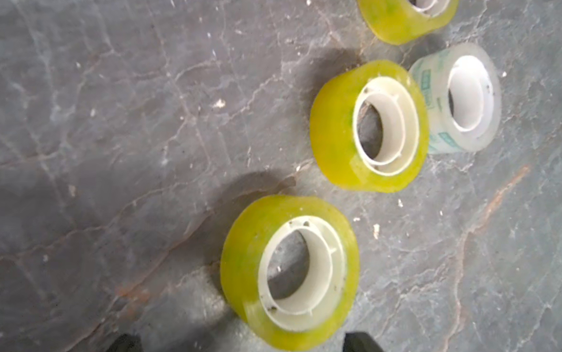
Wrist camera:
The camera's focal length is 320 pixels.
When the surface at (x=419, y=164) and the surface at (x=102, y=87) are compared by camera distance, the farther is the surface at (x=419, y=164).
The Euclidean distance from the surface at (x=223, y=346) to the surface at (x=102, y=87) measures 0.091 metres.
The surface at (x=145, y=337) appears at a camera distance of 0.098 metres.
Measured from the camera, the closer of the surface at (x=521, y=158) and the surface at (x=199, y=80) is the surface at (x=199, y=80).
Measured in 3D, the distance from the surface at (x=377, y=8) to the surface at (x=199, y=80) is 0.085 metres.
The camera sees the surface at (x=223, y=346) at a depth of 0.112 metres.
The surface at (x=377, y=8) appears at a camera distance of 0.143 metres.
Going straight from the surface at (x=419, y=164) to the surface at (x=521, y=158) covers 0.118 metres.
